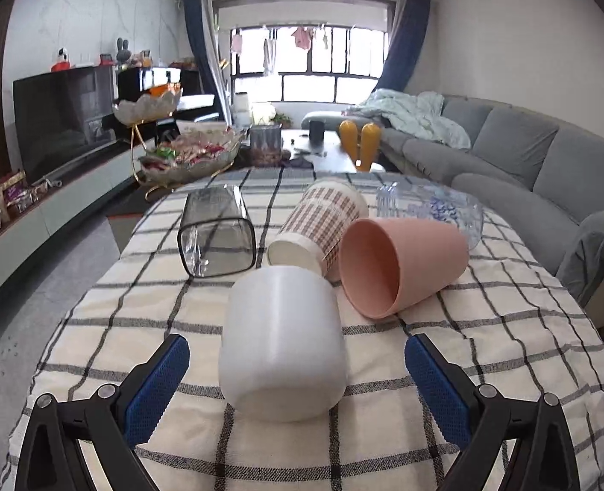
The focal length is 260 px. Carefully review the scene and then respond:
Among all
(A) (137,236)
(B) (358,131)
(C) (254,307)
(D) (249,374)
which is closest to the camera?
(D) (249,374)

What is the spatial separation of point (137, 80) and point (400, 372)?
2.580m

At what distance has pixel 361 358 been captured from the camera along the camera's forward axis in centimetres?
16.2

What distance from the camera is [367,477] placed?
93mm

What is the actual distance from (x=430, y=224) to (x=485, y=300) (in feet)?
0.334

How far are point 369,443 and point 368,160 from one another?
4.481 feet

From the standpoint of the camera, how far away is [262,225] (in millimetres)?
311

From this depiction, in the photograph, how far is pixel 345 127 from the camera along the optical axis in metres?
1.241

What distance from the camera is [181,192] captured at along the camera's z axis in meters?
0.407

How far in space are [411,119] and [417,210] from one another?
2.121 m

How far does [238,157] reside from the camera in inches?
33.64

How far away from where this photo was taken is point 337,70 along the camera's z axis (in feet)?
12.525

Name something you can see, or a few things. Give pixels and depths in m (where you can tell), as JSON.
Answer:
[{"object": "pink cup", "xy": [403, 264], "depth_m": 0.154}, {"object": "tiered snack dish", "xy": [186, 154], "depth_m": 0.624}, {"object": "white cup", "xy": [282, 345], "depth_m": 0.104}, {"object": "plaid paper cup", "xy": [321, 227], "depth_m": 0.207}, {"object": "smoky square glass", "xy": [218, 237]}]

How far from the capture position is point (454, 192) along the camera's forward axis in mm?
253

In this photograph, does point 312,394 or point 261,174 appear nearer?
point 312,394

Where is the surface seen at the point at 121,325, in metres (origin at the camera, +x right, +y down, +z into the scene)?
(-0.148, 0.063, 0.170)

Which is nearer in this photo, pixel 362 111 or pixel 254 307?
pixel 254 307

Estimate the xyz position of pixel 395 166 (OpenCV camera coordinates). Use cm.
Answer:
(78.8, -67.3, 204.9)
